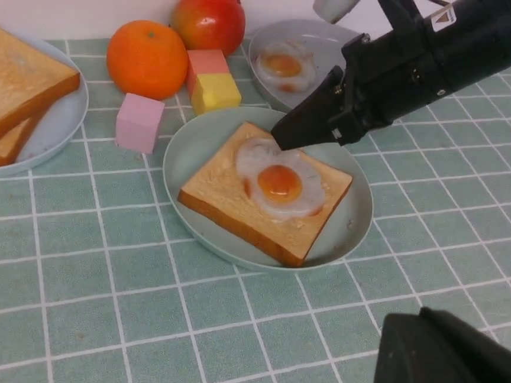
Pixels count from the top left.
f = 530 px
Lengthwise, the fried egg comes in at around 8.9 centimeters.
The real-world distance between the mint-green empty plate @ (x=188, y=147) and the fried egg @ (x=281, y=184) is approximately 10.4 centimeters.
